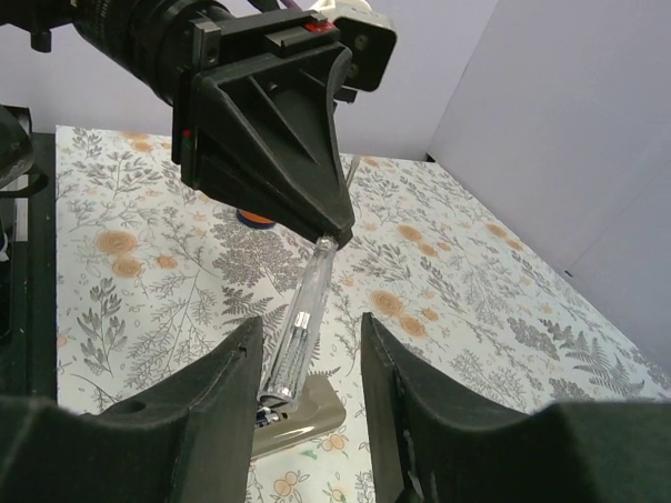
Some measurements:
Side offset from my fingertips to the screwdriver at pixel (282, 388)? [cm]
0.8 cm to the left
Please report the distance between the lens and the screwdriver. [cm]
about 12.3 cm
